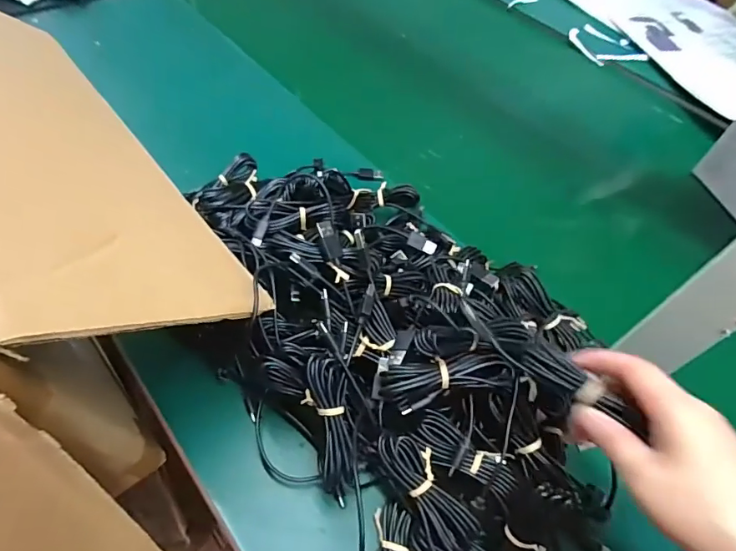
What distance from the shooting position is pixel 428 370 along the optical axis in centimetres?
33.4

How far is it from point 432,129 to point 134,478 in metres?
0.66

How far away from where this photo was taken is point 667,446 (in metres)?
0.25

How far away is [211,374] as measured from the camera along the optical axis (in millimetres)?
389

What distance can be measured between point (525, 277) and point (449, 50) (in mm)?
575

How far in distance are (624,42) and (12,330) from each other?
3.247ft

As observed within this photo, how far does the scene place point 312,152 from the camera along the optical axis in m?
0.58

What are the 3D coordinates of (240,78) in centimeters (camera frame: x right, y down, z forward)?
(-18.9, -28.8, 69.0)

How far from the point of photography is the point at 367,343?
36.3 centimetres

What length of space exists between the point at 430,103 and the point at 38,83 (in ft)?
1.91

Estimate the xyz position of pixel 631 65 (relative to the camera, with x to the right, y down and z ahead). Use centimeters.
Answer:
(42.9, -34.4, 82.4)

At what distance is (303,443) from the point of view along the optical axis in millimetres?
377

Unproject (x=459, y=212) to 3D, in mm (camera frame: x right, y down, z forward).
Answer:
(147, -104, 801)

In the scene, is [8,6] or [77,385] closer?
[77,385]

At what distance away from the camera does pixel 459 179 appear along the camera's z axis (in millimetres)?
787

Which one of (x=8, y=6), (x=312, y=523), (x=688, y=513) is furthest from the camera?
(x=8, y=6)

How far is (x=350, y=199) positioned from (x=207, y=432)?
0.24 m

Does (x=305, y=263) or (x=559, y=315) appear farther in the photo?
(x=559, y=315)

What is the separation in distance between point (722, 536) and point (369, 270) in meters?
0.25

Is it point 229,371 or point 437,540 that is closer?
point 437,540

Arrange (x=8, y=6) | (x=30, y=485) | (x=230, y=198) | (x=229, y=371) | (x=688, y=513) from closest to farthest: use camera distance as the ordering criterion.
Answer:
(x=30, y=485) < (x=688, y=513) < (x=229, y=371) < (x=230, y=198) < (x=8, y=6)

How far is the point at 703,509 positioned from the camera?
234mm

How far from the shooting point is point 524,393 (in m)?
0.35
